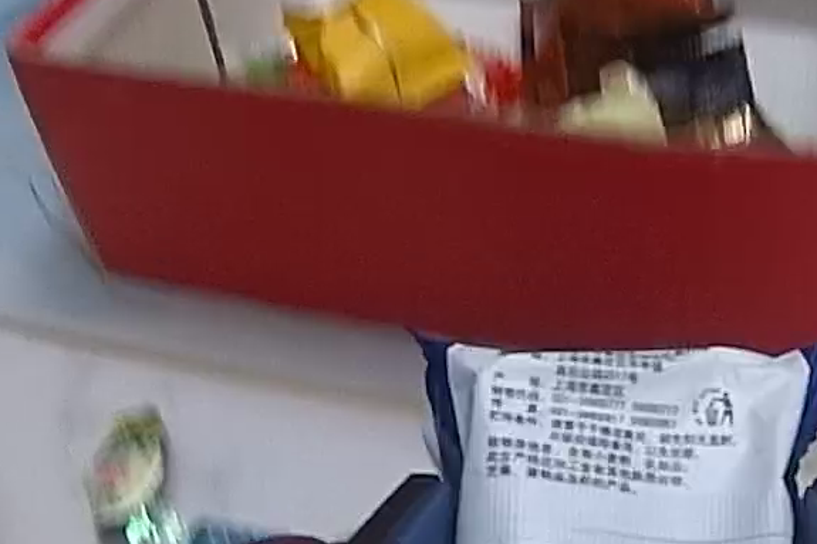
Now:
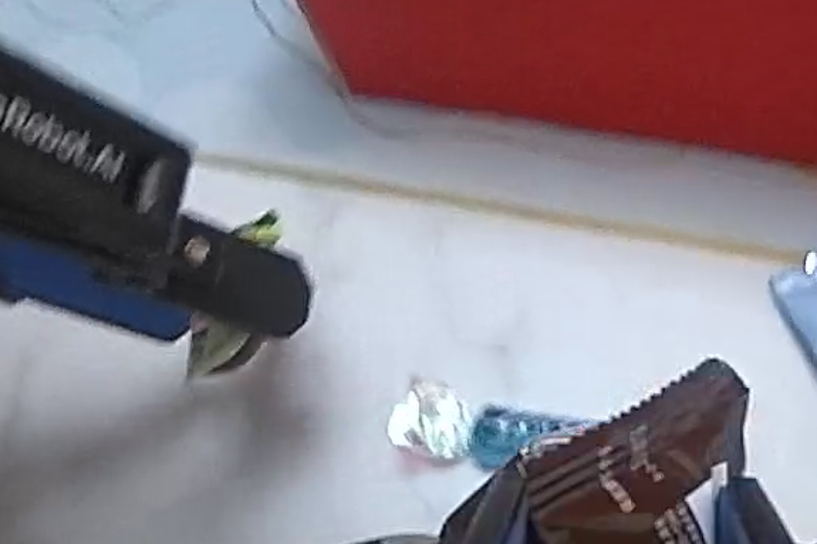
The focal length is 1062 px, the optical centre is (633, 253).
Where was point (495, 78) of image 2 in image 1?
[220, 266]
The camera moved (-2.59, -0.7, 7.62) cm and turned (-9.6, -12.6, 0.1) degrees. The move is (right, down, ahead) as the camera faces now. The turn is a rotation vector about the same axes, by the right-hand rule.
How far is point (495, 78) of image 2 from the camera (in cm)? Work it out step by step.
In image 1: (220, 266)
Lens distortion: too large to triangulate
Estimated depth ≈ 29.6 cm
